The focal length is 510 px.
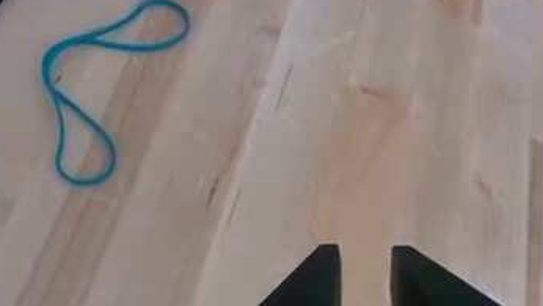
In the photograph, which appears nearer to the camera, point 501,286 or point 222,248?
point 222,248

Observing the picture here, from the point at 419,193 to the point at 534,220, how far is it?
0.258ft

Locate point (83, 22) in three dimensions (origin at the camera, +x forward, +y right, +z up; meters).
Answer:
(0.289, -0.098, 0.069)

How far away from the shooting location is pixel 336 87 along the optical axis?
1.009ft

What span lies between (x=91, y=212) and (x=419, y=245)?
0.551 ft

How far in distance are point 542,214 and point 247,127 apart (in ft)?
0.620

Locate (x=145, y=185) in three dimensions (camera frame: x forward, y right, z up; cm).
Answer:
(25.6, -6.0, -1.6)

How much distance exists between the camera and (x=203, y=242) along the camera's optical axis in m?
0.250

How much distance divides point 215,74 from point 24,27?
0.098 metres

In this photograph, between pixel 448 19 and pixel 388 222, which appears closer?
pixel 388 222

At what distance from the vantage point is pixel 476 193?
0.971ft

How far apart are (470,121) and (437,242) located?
0.089 metres

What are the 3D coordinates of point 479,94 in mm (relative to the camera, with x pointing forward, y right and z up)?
(331, 139, 39)

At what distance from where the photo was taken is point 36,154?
0.828 feet

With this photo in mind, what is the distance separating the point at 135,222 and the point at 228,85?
92 mm

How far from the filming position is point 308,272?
0.089m

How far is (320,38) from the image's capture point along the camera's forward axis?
0.321 meters

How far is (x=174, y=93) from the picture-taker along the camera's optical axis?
11.12 inches

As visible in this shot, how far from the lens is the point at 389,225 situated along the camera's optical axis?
275mm

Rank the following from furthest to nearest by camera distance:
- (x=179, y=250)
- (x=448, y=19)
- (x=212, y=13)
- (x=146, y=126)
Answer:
(x=448, y=19), (x=212, y=13), (x=146, y=126), (x=179, y=250)

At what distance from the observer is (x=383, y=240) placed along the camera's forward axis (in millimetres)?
270

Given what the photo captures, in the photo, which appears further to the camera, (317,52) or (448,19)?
(448,19)

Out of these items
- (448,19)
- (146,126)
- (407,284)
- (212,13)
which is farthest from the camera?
(448,19)
